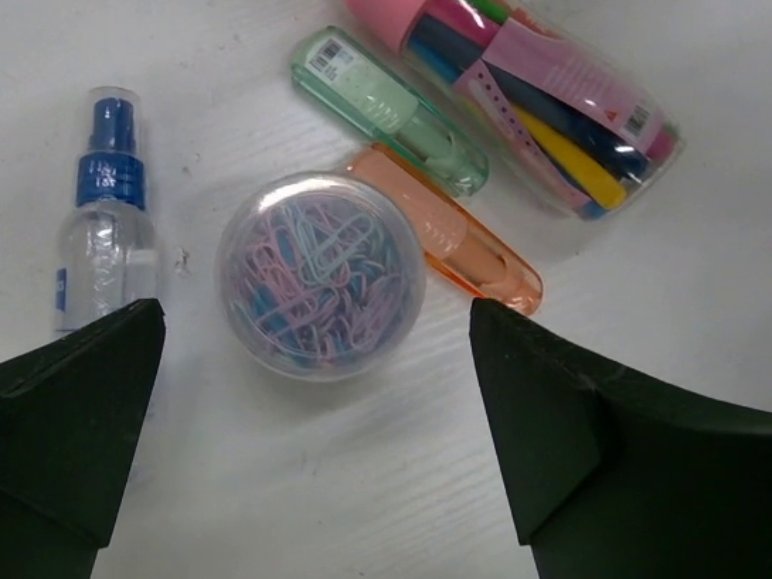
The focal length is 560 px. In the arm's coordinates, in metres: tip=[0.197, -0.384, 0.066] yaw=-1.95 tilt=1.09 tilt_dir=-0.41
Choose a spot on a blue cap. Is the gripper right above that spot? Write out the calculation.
Blue cap: pixel (111, 172)
Spot straight below the gripper: (312, 313)
Error right in the image: about -0.067 m
Error up in the image: about 0.049 m
Image right, in the arm's axes = (cos(yaw), sin(yaw)) = (cos(-1.95), sin(-1.95)) = (-0.370, -0.929)
Image up, in the arm's axes = (-sin(yaw), cos(yaw)) = (0.929, -0.370)
Move = error right * image right + error up * image up = -0.067 * (-0.370, -0.929) + 0.049 * (0.929, -0.370) = (0.070, 0.044) m
New position = tip + move = (0.197, -0.384) + (0.070, 0.044) = (0.267, -0.340) m
Length of the move = sqrt(0.070^2 + 0.044^2) = 0.083 m
Lined up (within 0.02 m)? 0.083 >= 0.02, so no
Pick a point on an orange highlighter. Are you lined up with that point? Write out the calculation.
Orange highlighter: pixel (463, 249)
Spot straight below the gripper: (312, 313)
Error right in the image: about 0.054 m
Error up in the image: about 0.025 m
Image right, in the arm's axes = (cos(yaw), sin(yaw)) = (cos(-1.95), sin(-1.95)) = (-0.370, -0.929)
Image up, in the arm's axes = (-sin(yaw), cos(yaw)) = (0.929, -0.370)
Move = error right * image right + error up * image up = 0.054 * (-0.370, -0.929) + 0.025 * (0.929, -0.370) = (0.003, -0.059) m
New position = tip + move = (0.197, -0.384) + (0.003, -0.059) = (0.200, -0.443) m
Length of the move = sqrt(0.003^2 + (-0.059)^2) = 0.059 m
Lined up (within 0.02 m)? 0.059 >= 0.02, so no
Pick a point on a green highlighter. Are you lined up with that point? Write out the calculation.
Green highlighter: pixel (332, 65)
Spot straight below the gripper: (312, 313)
Error right in the image: about 0.007 m
Error up in the image: about 0.093 m
Image right, in the arm's axes = (cos(yaw), sin(yaw)) = (cos(-1.95), sin(-1.95)) = (-0.370, -0.929)
Image up, in the arm's axes = (-sin(yaw), cos(yaw)) = (0.929, -0.370)
Move = error right * image right + error up * image up = 0.007 * (-0.370, -0.929) + 0.093 * (0.929, -0.370) = (0.084, -0.041) m
New position = tip + move = (0.197, -0.384) + (0.084, -0.041) = (0.281, -0.425) m
Length of the move = sqrt(0.084^2 + (-0.041)^2) = 0.093 m
Lined up (within 0.02 m)? 0.093 >= 0.02, so no
